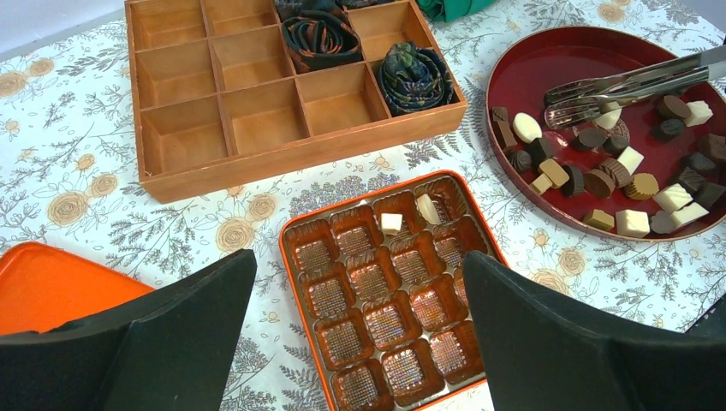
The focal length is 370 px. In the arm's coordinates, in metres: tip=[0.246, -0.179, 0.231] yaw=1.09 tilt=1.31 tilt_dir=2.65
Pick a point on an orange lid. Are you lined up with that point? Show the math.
Orange lid: pixel (59, 287)
Where the gripper would land if lowered vertically: (354, 327)
Gap right in the image ≈ -0.283 m
Gap up in the image ≈ 0.033 m
Image right, in the arm's axes = (cos(yaw), sin(yaw)) = (cos(1.09), sin(1.09)) = (0.462, 0.887)
Image up, in the arm's axes = (-sin(yaw), cos(yaw)) = (-0.887, 0.462)
Move = gap right * image right + gap up * image up = -0.283 * (0.462, 0.887) + 0.033 * (-0.887, 0.462) = (-0.160, -0.236) m
Target = tip + move = (0.246, -0.179) + (-0.160, -0.236) = (0.086, -0.415) m
Distance to move = sqrt((-0.160)^2 + (-0.236)^2) = 0.285 m
Lined up (within 0.02 m)? 0.285 >= 0.02, so no
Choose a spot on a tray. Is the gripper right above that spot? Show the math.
Tray: pixel (241, 120)
Where the gripper would land if lowered vertically: (354, 327)
Gap right in the image ≈ -0.136 m
Gap up in the image ≈ 0.231 m
Image right, in the arm's axes = (cos(yaw), sin(yaw)) = (cos(1.09), sin(1.09)) = (0.462, 0.887)
Image up, in the arm's axes = (-sin(yaw), cos(yaw)) = (-0.887, 0.462)
Move = gap right * image right + gap up * image up = -0.136 * (0.462, 0.887) + 0.231 * (-0.887, 0.462) = (-0.268, -0.014) m
Target = tip + move = (0.246, -0.179) + (-0.268, -0.014) = (-0.022, -0.193) m
Distance to move = sqrt((-0.268)^2 + (-0.014)^2) = 0.268 m
Lined up (within 0.02 m)? 0.268 >= 0.02, so no
